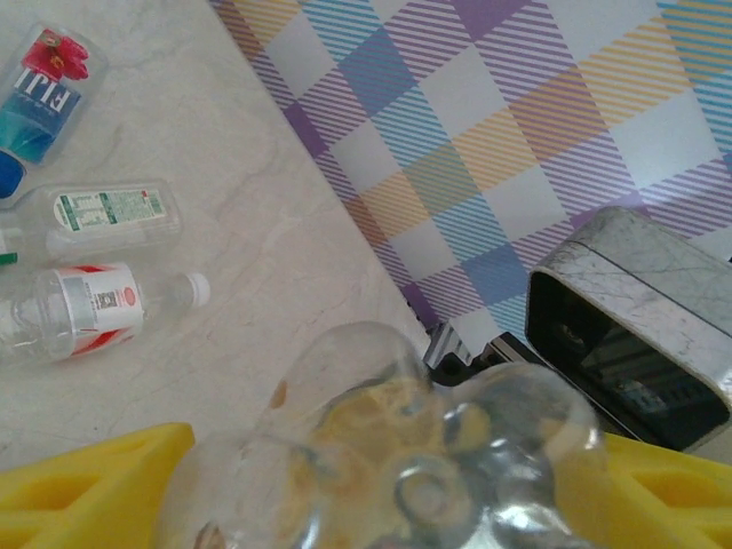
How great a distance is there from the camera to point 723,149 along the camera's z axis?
1.665 feet

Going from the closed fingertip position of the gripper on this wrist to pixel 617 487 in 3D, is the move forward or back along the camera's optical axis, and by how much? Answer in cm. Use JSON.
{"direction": "back", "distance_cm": 2.9}

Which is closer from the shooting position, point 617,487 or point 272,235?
point 617,487

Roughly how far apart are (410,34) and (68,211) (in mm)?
466

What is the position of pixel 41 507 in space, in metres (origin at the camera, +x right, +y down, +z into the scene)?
(-0.050, 0.036, 0.070)

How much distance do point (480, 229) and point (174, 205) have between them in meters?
0.45

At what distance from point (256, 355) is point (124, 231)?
0.19m

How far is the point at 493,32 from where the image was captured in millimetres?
543

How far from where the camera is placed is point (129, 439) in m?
0.08

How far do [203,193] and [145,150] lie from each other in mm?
69

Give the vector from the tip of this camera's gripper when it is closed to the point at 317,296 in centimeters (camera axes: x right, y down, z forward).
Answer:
(-5.3, -0.9, 46.9)

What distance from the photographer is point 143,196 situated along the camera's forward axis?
14.09 inches

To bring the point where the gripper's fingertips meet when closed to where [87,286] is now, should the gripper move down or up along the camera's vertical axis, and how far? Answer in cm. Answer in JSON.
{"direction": "up", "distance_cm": 2.8}

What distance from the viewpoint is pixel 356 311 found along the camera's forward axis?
0.61 m

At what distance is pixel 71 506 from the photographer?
0.198 feet

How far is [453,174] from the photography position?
0.65 m

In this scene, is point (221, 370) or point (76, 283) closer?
point (76, 283)

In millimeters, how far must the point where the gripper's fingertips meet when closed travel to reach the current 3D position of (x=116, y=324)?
282

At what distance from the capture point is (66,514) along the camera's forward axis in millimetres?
58

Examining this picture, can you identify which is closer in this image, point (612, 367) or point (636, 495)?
point (636, 495)

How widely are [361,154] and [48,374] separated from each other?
507 millimetres

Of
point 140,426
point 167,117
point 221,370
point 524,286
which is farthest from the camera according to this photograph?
point 524,286

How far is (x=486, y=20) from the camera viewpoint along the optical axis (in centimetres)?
53.9

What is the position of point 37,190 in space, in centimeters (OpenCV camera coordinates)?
(-23.0, -6.1, 31.7)

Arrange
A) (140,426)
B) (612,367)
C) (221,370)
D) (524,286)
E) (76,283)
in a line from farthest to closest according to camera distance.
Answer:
(524,286) → (221,370) → (140,426) → (76,283) → (612,367)

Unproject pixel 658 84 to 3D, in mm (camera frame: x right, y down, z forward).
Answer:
(338, -217, 502)

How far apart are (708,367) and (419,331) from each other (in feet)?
2.10
